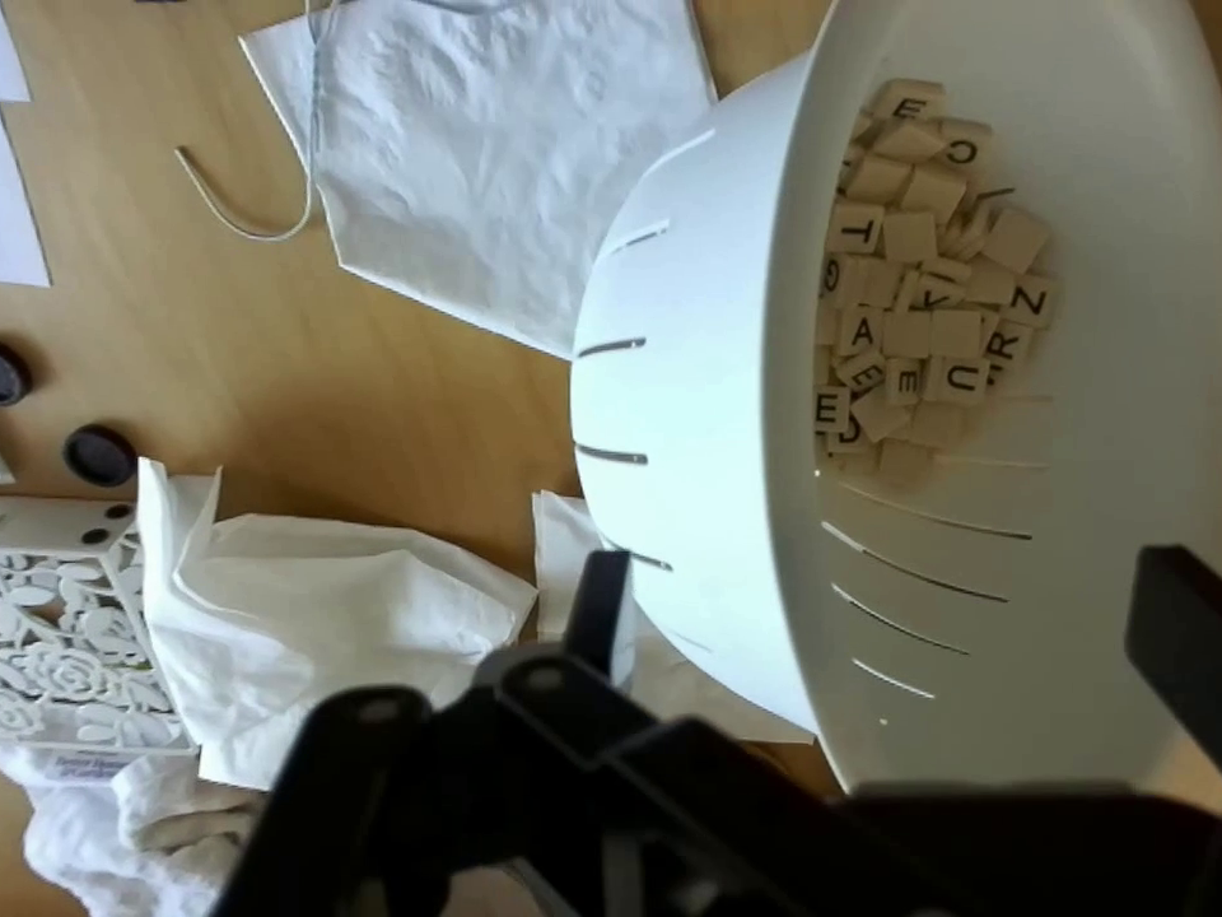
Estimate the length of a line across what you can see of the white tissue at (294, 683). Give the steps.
Physical size: about 14.2 cm
Endpoints: (265, 789), (340, 523)
Size in pixels = sqrt((340 - 265)^2 + (789 - 523)^2) = 276 px
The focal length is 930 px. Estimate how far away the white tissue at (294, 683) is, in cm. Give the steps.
Distance from the camera = focal length * physical size / size in pixels = 930 * 14.2 / 276 = 47.8 cm
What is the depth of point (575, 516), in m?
0.446
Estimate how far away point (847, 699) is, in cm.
17.7
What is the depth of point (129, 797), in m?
0.524
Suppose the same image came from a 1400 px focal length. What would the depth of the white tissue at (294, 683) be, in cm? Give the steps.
Distance from the camera = focal length * physical size / size in pixels = 1400 * 14.2 / 276 = 72.0 cm
